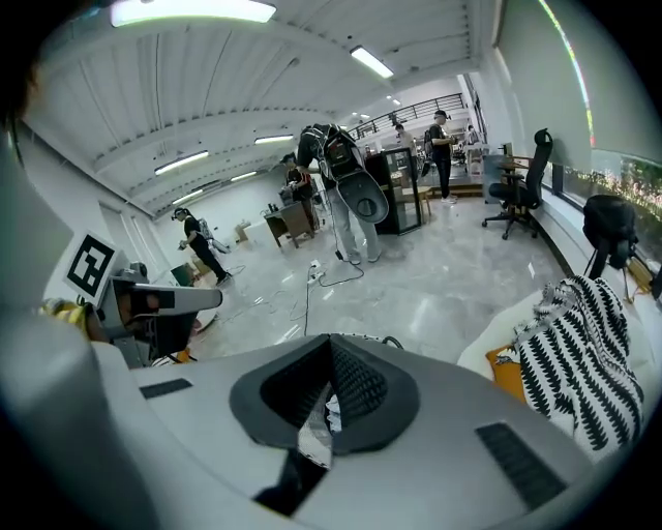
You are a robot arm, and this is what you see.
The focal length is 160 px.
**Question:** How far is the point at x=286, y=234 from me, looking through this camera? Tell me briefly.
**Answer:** I'd estimate 3.35 meters.

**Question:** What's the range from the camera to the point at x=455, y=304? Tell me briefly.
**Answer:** It's about 0.83 meters away.

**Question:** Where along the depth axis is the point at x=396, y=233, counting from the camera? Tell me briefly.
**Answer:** Roughly 1.94 meters.

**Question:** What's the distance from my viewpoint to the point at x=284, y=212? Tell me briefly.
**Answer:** It's about 2.55 meters away.

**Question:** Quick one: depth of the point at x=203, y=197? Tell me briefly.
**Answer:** Maybe 4.39 meters.

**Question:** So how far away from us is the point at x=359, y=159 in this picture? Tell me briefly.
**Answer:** 1.14 meters from the camera.

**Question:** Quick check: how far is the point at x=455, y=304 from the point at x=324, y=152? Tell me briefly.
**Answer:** I get 1.46 meters.

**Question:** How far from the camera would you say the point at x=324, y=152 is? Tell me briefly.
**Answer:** 1.12 meters.

